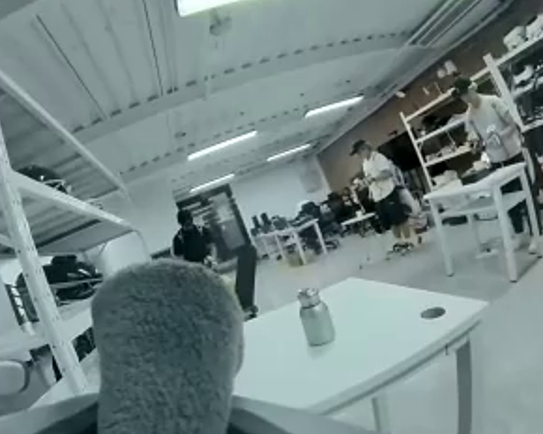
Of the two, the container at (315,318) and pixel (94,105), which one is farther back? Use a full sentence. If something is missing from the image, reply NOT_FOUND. Of the pair the container at (315,318) and pixel (94,105), the one farther out is pixel (94,105).
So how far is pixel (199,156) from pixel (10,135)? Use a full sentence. A string stretched from pixel (199,156) to pixel (10,135) would measure 12.3 feet.
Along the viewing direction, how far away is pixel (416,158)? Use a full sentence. Relative to the camera, pixel (416,158) sits at a depth of 16.9 feet.
